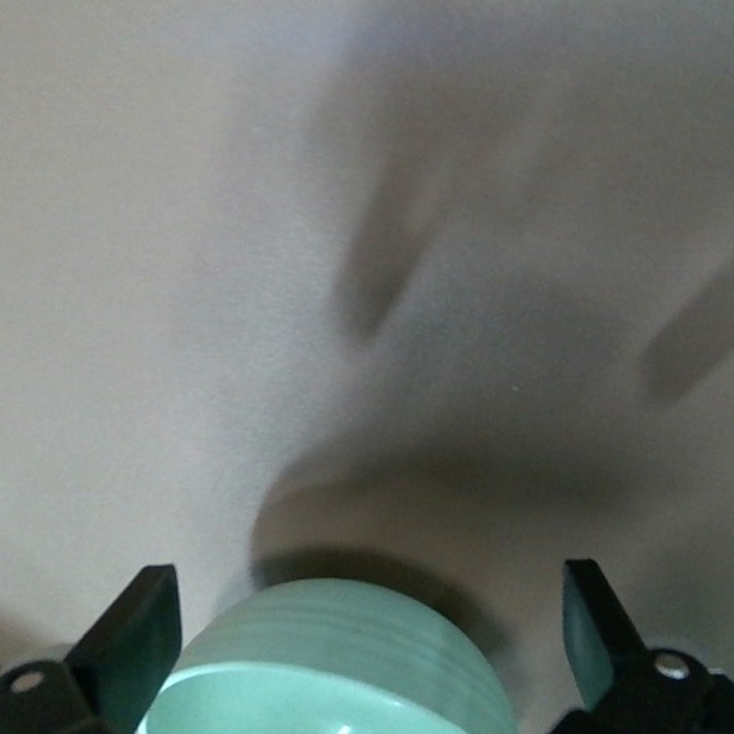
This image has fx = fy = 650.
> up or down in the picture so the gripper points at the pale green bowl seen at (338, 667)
down
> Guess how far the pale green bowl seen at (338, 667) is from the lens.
~16.8 centimetres
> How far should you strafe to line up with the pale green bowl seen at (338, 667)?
left 1.0 centimetres
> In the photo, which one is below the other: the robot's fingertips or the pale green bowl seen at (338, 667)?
the pale green bowl seen at (338, 667)
